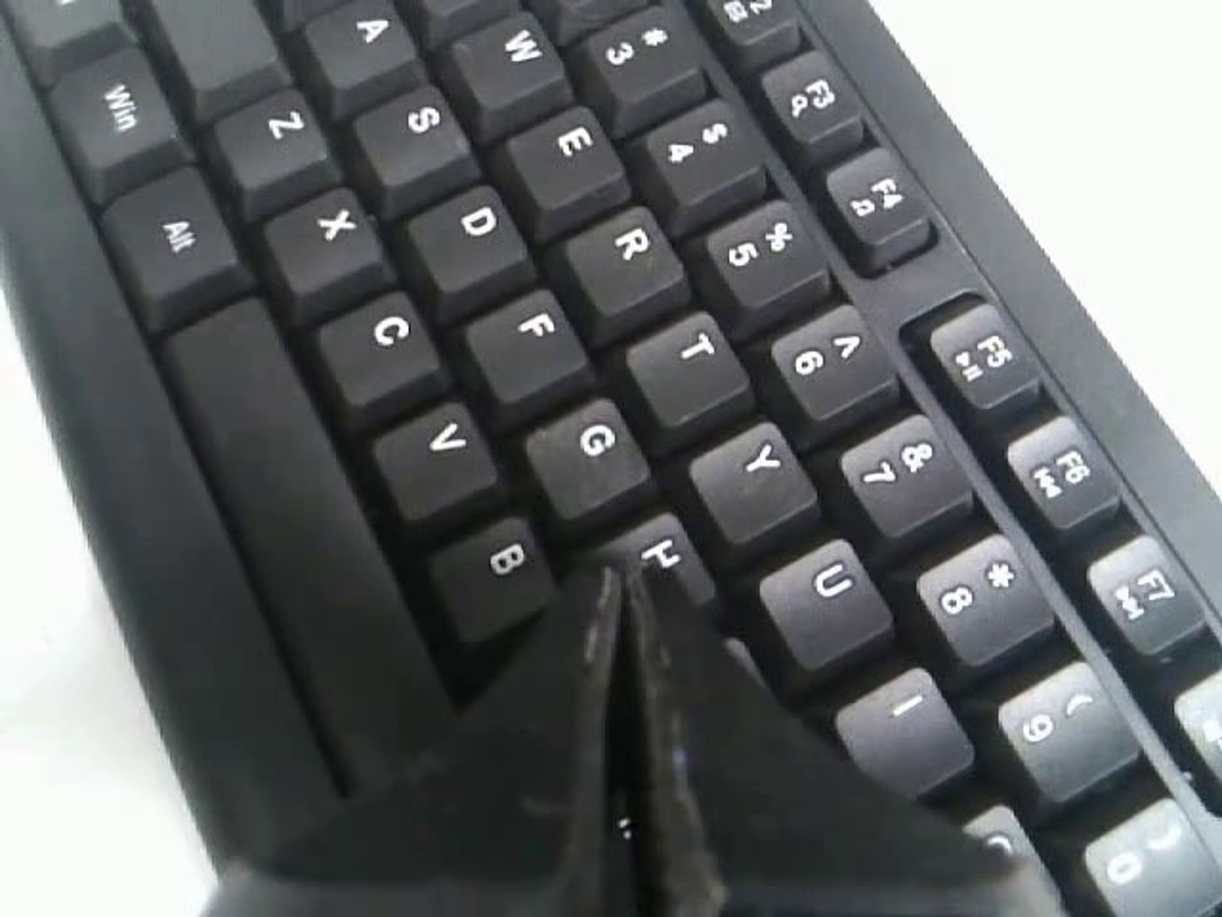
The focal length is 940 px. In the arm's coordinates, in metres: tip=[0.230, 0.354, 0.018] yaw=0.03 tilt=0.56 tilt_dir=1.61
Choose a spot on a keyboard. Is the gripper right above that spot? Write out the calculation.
Keyboard: at (422, 306)
Spot straight below the gripper: (620, 681)
Offset right in the picture ~ -0.029 m
Offset up in the picture ~ 0.053 m
Picture right, in the arm's axes = (cos(yaw), sin(yaw)) = (cos(0.03), sin(0.03)) = (1.000, 0.030)
Picture up, in the arm's axes = (-sin(yaw), cos(yaw)) = (-0.030, 1.000)
Move = offset right * picture right + offset up * picture up = -0.029 * (1.000, 0.030) + 0.053 * (-0.030, 1.000) = (-0.031, 0.052) m
Goal = tip + move = (0.230, 0.354) + (-0.031, 0.052) = (0.199, 0.406) m
Distance to move = sqrt((-0.031)**2 + 0.052**2) = 0.061 m
Lined up (within 0.02 m)? 0.061 >= 0.02, so no
